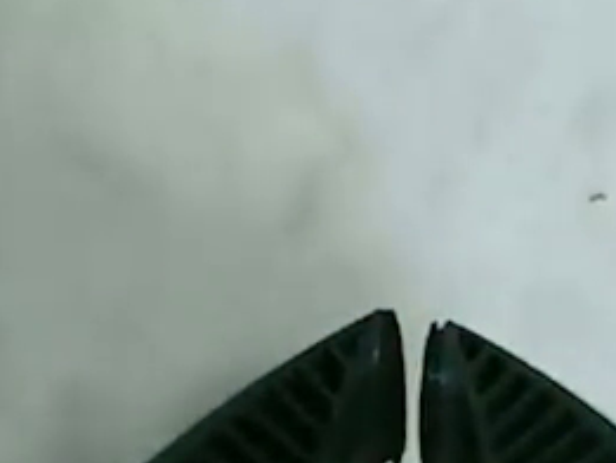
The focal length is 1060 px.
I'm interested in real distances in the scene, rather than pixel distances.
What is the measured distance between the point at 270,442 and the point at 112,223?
0.193 feet

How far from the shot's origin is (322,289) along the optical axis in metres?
0.163

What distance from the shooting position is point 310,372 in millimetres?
125

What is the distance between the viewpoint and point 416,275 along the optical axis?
165mm

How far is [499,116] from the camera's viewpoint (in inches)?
6.62

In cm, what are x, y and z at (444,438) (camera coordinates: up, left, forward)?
(-2.4, -1.6, 12.3)

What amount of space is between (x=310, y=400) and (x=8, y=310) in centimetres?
5.7

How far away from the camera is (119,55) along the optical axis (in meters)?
0.166

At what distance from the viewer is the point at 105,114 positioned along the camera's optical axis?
0.541ft

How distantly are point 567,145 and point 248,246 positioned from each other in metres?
0.053

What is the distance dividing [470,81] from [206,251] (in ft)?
0.161

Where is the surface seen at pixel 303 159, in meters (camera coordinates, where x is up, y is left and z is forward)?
(0.011, 0.001, 0.166)

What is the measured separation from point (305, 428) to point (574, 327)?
0.213ft

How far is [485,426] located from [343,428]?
16mm

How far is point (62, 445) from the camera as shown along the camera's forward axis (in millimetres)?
158

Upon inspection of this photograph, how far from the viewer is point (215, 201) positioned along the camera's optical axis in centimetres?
16.4

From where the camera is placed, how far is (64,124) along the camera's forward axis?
0.164 meters

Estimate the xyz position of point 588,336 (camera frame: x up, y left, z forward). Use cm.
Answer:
(-1.7, -4.5, 16.6)
